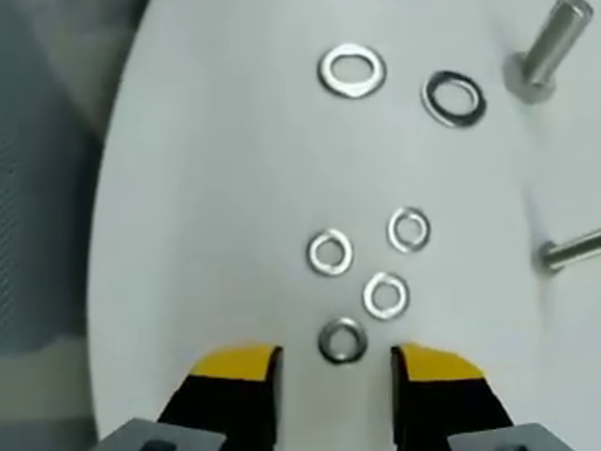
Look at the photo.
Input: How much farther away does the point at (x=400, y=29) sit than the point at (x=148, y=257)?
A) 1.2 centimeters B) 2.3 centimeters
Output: B) 2.3 centimeters
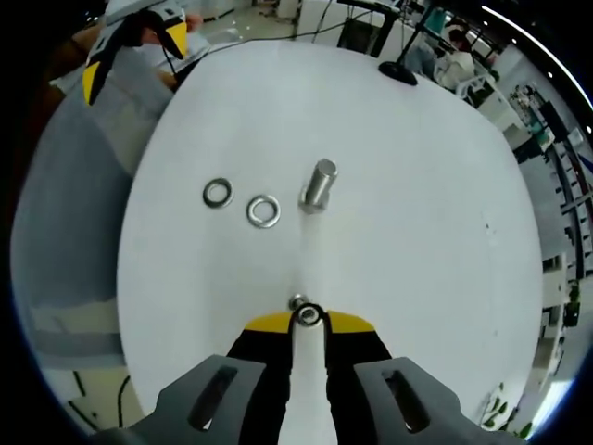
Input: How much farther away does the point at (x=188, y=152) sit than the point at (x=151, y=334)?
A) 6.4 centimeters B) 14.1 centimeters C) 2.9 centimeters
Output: A) 6.4 centimeters
